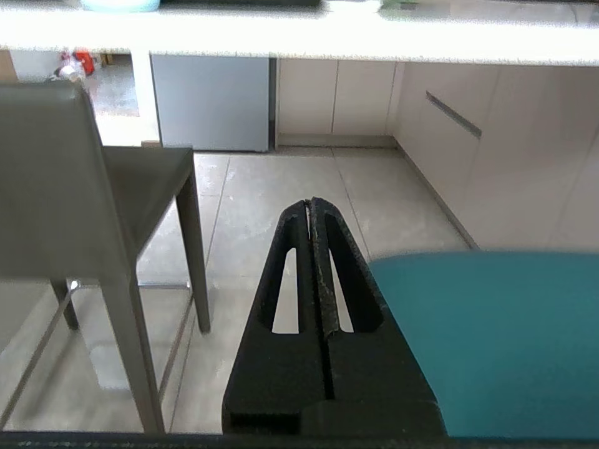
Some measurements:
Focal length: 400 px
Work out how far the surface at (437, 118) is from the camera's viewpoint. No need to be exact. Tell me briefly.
It's about 1.8 metres away.

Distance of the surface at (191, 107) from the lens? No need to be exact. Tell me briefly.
It's 2.2 metres away.

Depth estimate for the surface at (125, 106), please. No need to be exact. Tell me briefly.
Around 3.0 metres.

